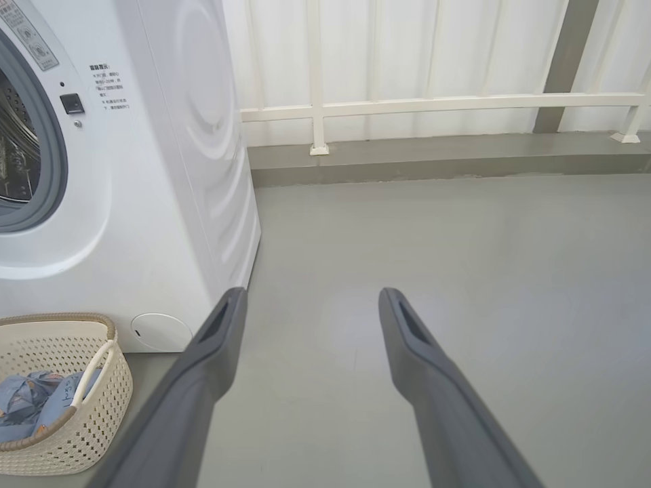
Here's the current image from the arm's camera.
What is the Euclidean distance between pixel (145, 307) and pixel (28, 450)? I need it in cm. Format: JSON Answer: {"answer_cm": 22.3}
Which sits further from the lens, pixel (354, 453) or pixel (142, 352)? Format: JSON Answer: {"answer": "pixel (142, 352)"}
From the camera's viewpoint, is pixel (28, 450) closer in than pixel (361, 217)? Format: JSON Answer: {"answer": true}
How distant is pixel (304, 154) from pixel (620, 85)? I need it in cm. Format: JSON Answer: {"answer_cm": 104.5}
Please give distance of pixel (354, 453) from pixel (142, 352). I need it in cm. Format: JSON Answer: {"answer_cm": 40.1}
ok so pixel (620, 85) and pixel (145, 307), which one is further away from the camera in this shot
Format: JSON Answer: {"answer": "pixel (620, 85)"}
